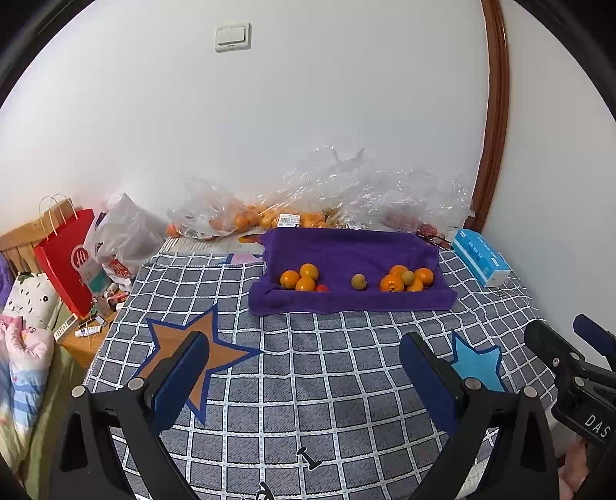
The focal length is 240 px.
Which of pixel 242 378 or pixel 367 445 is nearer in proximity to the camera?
pixel 367 445

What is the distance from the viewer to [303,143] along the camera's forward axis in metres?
0.548

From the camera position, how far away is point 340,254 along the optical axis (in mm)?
498

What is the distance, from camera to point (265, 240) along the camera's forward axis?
0.511 meters

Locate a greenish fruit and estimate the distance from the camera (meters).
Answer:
(359,282), 0.403 meters

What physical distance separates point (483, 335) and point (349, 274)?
285mm

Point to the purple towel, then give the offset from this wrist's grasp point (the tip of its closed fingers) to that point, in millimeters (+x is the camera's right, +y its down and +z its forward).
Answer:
(346, 250), offset (93, -72, 382)

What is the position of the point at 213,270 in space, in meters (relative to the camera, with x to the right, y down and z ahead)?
(-0.180, 0.006, 0.444)

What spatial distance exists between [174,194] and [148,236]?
14.3 cm

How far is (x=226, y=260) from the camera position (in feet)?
1.532

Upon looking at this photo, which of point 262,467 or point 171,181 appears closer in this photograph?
point 262,467

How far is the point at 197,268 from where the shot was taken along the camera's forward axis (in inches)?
17.54

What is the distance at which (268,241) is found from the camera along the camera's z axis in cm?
49.2

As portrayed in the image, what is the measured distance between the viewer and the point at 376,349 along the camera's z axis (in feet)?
1.035

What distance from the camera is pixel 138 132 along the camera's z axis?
1.501 feet

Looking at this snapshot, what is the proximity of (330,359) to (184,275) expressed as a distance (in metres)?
0.318

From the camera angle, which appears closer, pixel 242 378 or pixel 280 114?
pixel 242 378

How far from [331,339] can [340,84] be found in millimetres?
576

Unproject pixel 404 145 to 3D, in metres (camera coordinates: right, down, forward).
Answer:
(0.278, -0.341, 0.558)
